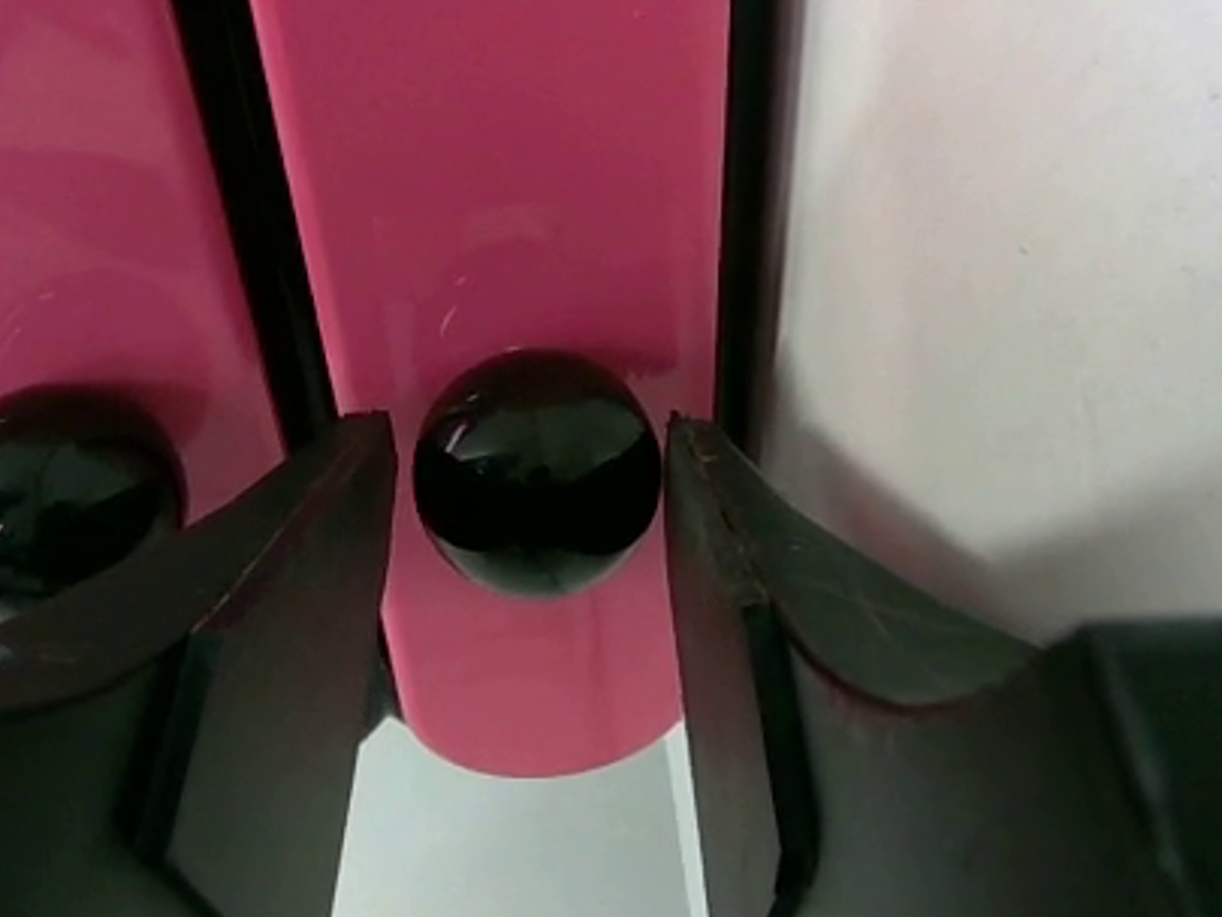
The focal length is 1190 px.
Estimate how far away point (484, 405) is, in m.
0.143
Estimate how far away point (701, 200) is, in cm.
14.2
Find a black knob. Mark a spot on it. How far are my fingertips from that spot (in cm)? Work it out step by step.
Where the fingertips would meet: at (518, 444), depth ≈ 14.9 cm
Black knob: at (538, 460), depth ≈ 14.2 cm
Ahead = object depth - fingertip depth = 14.2 - 14.9 = -0.7 cm
Right of the fingertips ≈ 0.3 cm
Down from the fingertips ≈ 0.1 cm
Total distance = √(ahead² + right² + down²) = √((-0.7)² + 0.3² + 0.1²) = 0.8 cm
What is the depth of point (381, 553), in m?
0.150
